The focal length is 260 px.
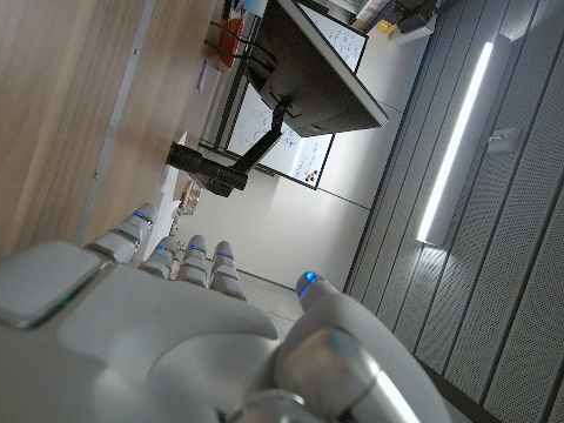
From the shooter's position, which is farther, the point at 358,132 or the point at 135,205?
the point at 358,132

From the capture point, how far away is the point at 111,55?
17.9cm

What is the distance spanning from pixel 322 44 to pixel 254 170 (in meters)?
1.678

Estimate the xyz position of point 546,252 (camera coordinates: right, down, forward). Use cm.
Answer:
(113.3, 16.8, 134.2)

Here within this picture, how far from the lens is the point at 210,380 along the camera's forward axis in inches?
2.12

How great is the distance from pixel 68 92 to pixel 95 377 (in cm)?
17.0

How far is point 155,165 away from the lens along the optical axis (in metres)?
0.407

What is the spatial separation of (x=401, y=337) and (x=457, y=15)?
2.352m

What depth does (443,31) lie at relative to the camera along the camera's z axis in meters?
2.461

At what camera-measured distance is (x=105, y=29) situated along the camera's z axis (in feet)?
0.532

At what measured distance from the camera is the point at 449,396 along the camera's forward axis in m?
1.464

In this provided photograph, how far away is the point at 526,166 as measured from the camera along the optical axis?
5.035 ft

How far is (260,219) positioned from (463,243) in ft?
4.484

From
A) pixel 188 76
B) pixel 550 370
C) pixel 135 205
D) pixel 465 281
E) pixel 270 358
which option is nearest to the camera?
pixel 270 358

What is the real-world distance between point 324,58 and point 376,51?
2203 mm

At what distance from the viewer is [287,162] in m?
2.087

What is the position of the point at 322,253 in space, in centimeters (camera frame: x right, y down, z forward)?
(34.3, 35.4, 244.6)

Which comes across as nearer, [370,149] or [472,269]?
[472,269]

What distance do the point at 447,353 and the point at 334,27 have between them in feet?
6.973

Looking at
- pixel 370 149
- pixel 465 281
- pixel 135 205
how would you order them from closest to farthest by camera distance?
pixel 135 205, pixel 465 281, pixel 370 149

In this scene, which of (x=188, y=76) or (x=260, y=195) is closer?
(x=188, y=76)

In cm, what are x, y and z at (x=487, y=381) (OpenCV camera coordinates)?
(92.4, 72.8, 135.8)

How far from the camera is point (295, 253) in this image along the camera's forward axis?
238.3cm
